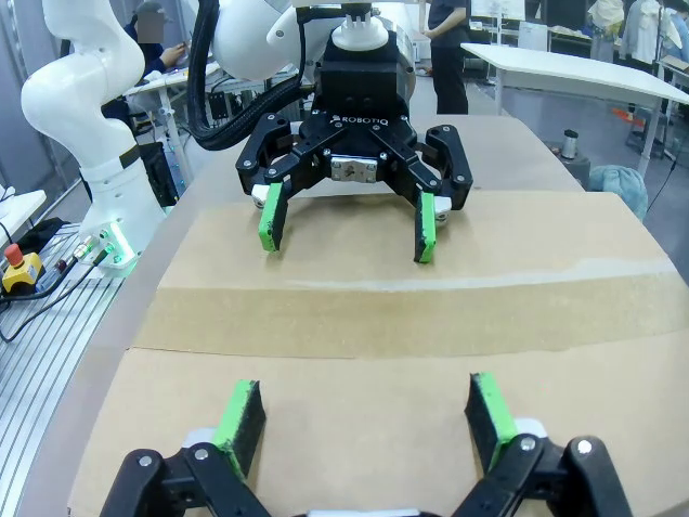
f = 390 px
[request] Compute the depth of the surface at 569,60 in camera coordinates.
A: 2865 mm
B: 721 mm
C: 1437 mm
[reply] C
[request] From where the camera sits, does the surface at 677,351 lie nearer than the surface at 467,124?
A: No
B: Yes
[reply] B
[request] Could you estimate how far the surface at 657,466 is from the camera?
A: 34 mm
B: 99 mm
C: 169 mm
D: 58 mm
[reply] B
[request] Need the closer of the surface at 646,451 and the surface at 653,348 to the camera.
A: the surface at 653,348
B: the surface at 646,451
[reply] B
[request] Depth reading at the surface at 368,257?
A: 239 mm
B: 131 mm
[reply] A
